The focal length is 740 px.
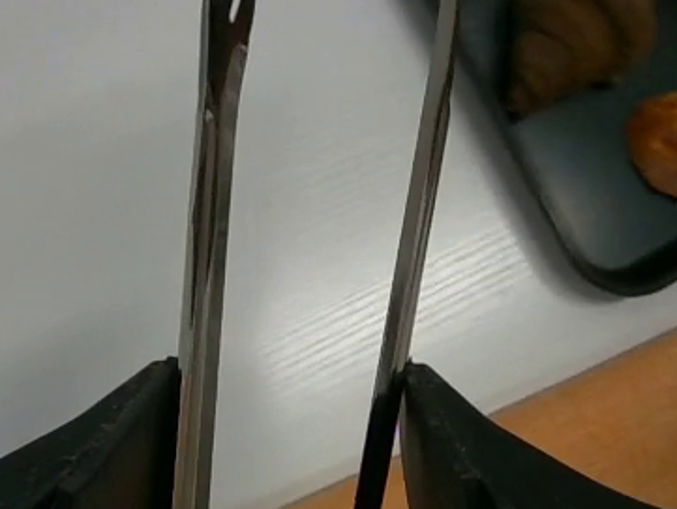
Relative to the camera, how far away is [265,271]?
1.208ft

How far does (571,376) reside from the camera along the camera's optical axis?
1.261 feet

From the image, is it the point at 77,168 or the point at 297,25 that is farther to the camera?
the point at 297,25

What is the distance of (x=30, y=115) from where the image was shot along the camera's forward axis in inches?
14.25

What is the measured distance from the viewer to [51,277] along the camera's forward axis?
0.35m

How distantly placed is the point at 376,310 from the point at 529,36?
16.0 cm

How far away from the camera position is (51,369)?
34.5 cm

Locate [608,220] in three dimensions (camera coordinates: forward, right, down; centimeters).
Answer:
(40.2, 14.6, -1.8)

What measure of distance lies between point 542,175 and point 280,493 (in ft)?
0.71

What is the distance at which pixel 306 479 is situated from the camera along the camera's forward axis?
1.165ft

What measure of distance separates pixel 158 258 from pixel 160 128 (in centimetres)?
6.6

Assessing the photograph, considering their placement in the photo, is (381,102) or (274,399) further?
(381,102)

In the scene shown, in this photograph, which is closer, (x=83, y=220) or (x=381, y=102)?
(x=83, y=220)

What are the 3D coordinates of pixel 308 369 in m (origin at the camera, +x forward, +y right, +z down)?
(0.364, -0.015, 0.057)

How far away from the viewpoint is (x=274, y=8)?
1.282 ft

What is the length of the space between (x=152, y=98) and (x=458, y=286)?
0.18m

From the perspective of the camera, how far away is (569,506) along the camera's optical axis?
0.07m

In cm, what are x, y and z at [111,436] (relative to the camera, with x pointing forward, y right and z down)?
(10.2, -3.2, 2.6)

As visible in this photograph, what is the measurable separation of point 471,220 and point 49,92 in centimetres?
22.4

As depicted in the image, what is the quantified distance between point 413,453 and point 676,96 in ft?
1.13

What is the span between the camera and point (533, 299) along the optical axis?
38.8 cm
